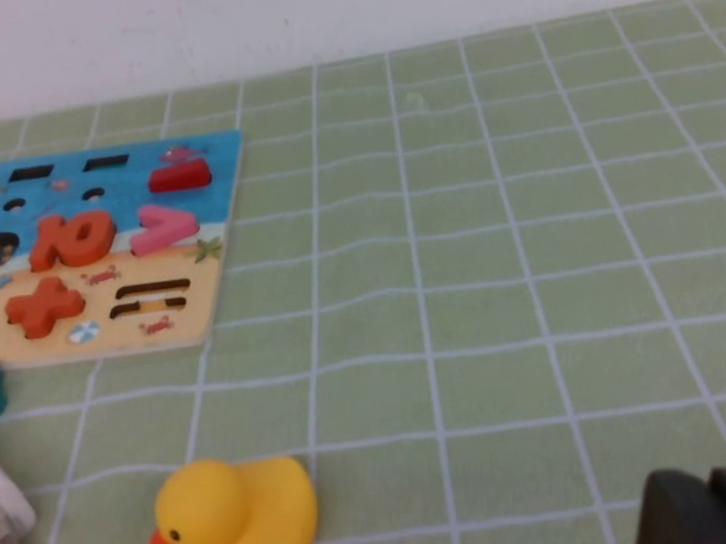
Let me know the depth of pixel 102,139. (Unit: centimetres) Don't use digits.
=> fifty-three centimetres
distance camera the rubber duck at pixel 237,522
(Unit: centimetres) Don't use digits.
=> twenty-seven centimetres
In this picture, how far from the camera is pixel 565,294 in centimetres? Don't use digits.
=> thirty-six centimetres
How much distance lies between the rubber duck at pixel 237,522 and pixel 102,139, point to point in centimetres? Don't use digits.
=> thirty-three centimetres
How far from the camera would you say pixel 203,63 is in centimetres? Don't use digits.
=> fifty-six centimetres
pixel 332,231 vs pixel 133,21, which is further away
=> pixel 133,21
